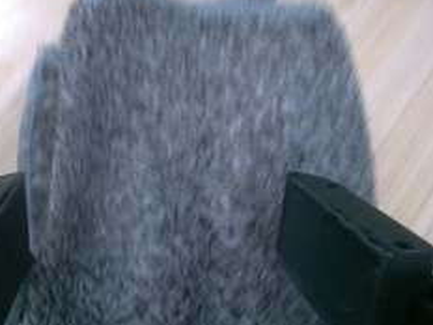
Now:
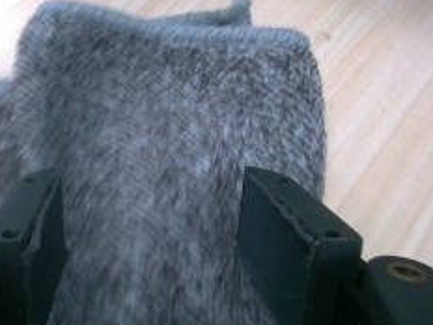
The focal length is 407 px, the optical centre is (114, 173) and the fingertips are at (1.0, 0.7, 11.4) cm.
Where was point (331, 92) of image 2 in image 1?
[360, 50]
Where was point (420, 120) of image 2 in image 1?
out of view
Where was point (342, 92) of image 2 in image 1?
[372, 49]
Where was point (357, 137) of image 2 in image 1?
[387, 91]
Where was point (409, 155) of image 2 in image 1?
out of view
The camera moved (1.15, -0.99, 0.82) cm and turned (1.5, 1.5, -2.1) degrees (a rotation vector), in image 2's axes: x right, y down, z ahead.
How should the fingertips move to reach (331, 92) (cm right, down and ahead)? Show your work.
Same point in image 1: (360, 50)
Lens distortion: small
With the camera's turn undone = (360, 50) rotated by (-1.5, -1.5, 2.1) degrees = (348, 72)
Shift in y = 72 - 92 = -20 px
Pixels from centre = 72 - 173 = -101 px
Depth = (focal length × move down - pixels from centre × move ahead) / shift = (407 × (-0.99) - (-101) × 0.82) / (-20) = (-402.93 - (-82.82)) / (-20) = -320.11 / (-20) = 16.0 cm
Right of the camera = (x - centre x) × depth / focal length = (331 - 114) × 16.0 / 407 = 8.5 cm
Down from the camera = (y - centre y) × depth / focal length = (92 - 173) × 16.0 / 407 = -3.2 cm
Offset = (right, down, depth) - fingertips = (8.5, -3.2, 16.0) - (1.0, 0.7, 11.4) = (7.5, -3.9, 4.6) cm
If I closed now, would that point be between the fingertips? no
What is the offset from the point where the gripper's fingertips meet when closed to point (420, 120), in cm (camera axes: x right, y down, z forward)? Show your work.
Same point in image 1: out of view, so can't triangulate
Depth ≈ 15.2 cm
Right of the camera ≈ 11.6 cm
Down from the camera ≈ -2.0 cm
Offset = (right, down, depth) - fingertips = (11.6, -2.0, 15.2) - (1.0, 0.7, 11.4) = (10.6, -2.7, 3.8) cm
If I closed now, would that point be between the fingertips? no
